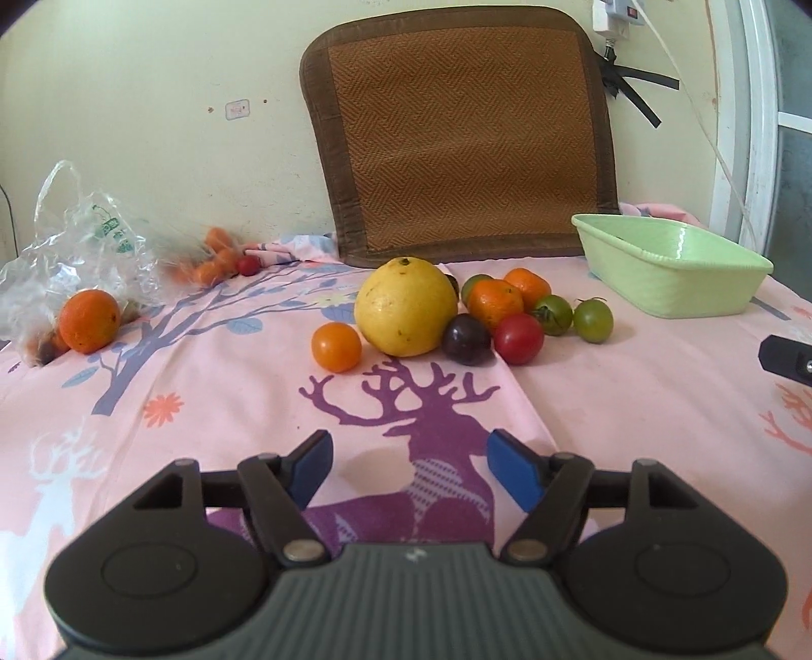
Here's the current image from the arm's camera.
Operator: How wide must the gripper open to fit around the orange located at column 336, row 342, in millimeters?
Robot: 30 mm
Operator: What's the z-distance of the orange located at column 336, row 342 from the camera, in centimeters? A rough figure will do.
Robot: It's about 22 cm away.
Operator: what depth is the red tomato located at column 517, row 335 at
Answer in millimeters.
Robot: Looks like 210 mm.
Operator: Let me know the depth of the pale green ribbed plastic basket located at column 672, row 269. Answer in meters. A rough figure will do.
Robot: The pale green ribbed plastic basket located at column 672, row 269 sits about 0.22 m away.
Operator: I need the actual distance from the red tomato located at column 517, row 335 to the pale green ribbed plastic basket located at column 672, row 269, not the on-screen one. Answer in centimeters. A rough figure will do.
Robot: My estimate is 14 cm.
